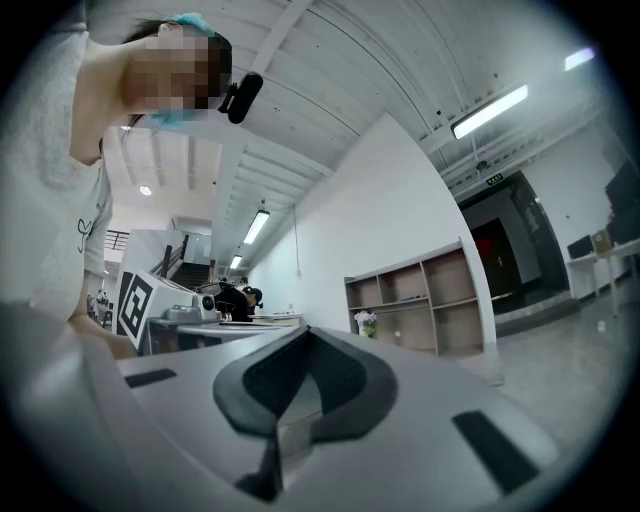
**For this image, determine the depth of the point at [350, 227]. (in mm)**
~1480 mm

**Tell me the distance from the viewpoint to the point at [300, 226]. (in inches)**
~92 in

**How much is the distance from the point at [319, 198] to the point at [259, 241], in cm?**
~228 cm

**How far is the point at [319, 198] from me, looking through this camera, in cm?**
~202 cm

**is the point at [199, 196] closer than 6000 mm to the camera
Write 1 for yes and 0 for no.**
1

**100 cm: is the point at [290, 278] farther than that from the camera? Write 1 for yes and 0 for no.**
1

